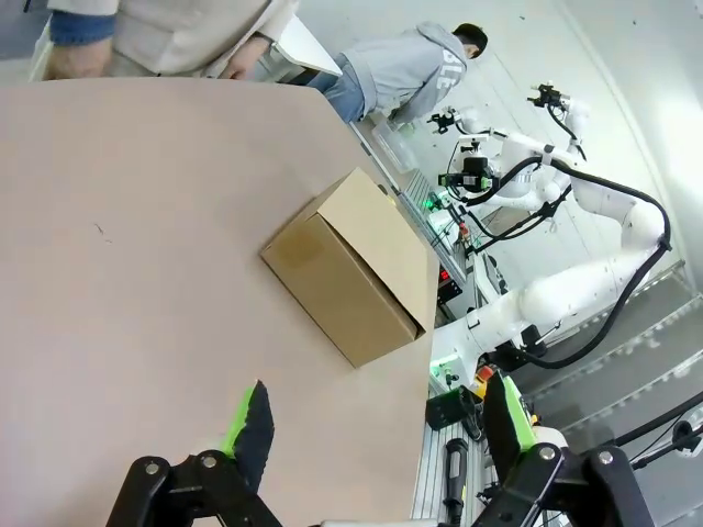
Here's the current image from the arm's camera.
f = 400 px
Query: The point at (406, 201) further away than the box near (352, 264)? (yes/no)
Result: Yes
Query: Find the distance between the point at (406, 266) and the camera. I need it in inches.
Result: ~20.0in
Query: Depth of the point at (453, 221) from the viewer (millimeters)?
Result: ~2041mm
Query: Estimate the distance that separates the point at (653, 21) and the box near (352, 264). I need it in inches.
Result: ~103.2in
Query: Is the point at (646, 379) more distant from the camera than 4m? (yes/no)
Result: No
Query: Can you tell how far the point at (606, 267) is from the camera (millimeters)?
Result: ~788mm
